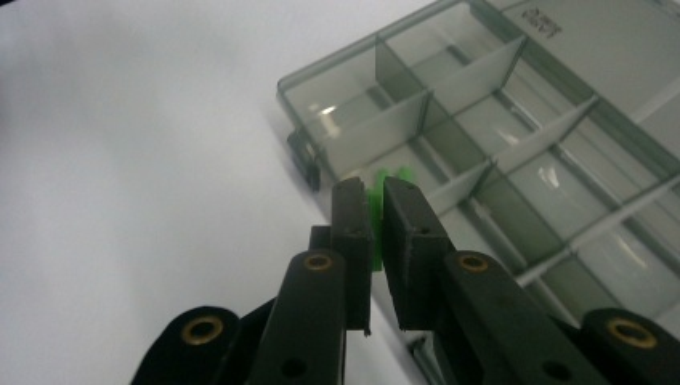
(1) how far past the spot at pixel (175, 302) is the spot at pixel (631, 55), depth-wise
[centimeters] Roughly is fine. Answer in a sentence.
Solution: The additional distance from the camera to the spot at pixel (631, 55), beyond the spot at pixel (175, 302), is 3 centimeters.
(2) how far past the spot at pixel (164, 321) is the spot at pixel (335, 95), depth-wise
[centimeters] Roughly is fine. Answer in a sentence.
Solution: The additional distance from the camera to the spot at pixel (335, 95), beyond the spot at pixel (164, 321), is 4 centimeters.
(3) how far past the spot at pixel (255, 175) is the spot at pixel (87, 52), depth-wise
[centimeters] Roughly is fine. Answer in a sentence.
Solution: The additional distance from the camera to the spot at pixel (87, 52), beyond the spot at pixel (255, 175), is 6 centimeters.
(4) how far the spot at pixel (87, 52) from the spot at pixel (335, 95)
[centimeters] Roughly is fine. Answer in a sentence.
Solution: A straight line from the spot at pixel (87, 52) to the spot at pixel (335, 95) would be 20 centimeters long.
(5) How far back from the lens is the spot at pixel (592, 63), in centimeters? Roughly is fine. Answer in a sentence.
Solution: Seen from the camera, the spot at pixel (592, 63) lies at a depth of 22 centimeters.
